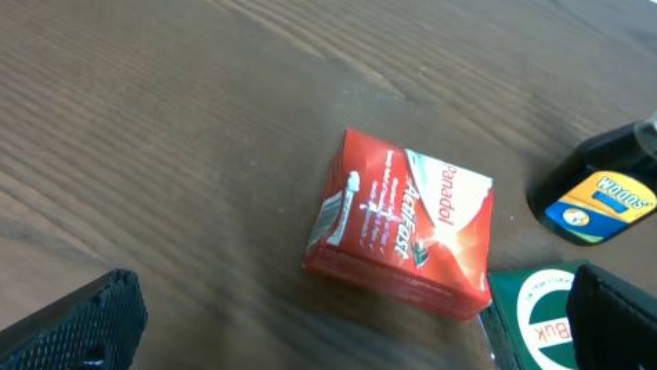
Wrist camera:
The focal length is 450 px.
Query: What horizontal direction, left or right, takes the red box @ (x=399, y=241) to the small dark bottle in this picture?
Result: Right
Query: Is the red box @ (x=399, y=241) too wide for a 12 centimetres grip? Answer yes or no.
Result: No
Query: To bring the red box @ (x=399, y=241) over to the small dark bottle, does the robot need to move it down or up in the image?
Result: Up
